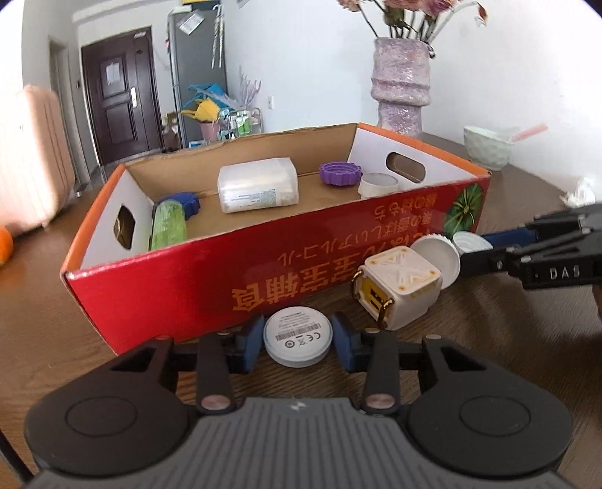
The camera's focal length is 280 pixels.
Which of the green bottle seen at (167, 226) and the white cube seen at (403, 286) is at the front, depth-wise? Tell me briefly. The white cube, by the look of it.
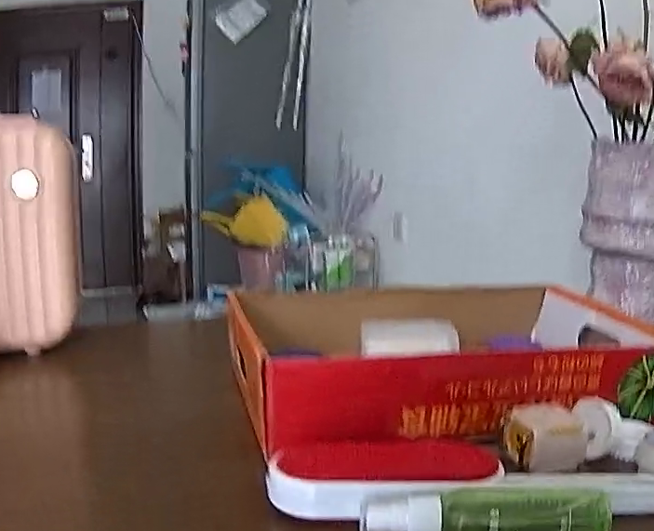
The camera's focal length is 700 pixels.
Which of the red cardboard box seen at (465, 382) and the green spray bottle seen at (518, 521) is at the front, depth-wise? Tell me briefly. The green spray bottle, by the look of it.
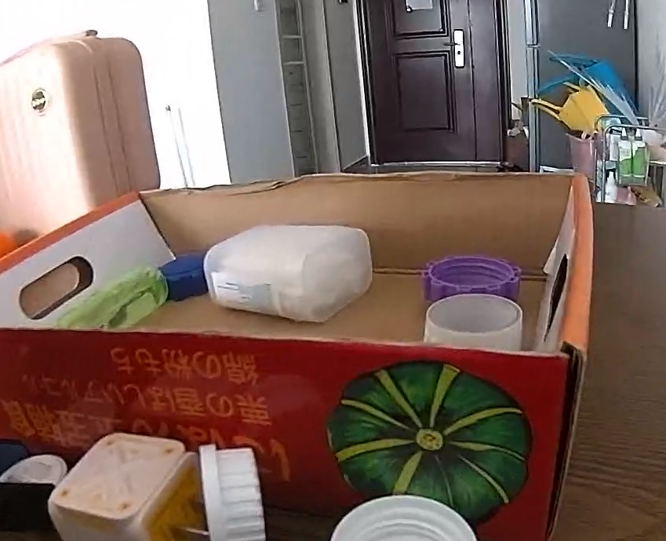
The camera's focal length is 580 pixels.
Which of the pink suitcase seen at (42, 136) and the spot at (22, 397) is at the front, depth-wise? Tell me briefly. The spot at (22, 397), by the look of it.
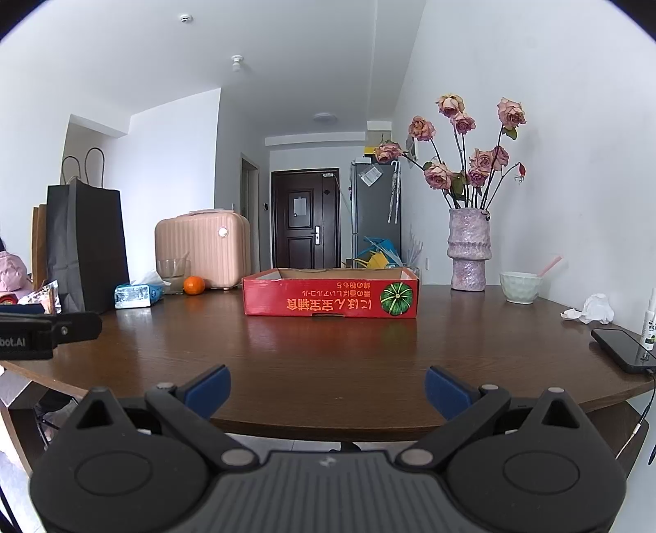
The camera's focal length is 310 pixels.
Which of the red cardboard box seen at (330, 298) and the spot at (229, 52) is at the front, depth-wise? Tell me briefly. The red cardboard box seen at (330, 298), by the look of it.
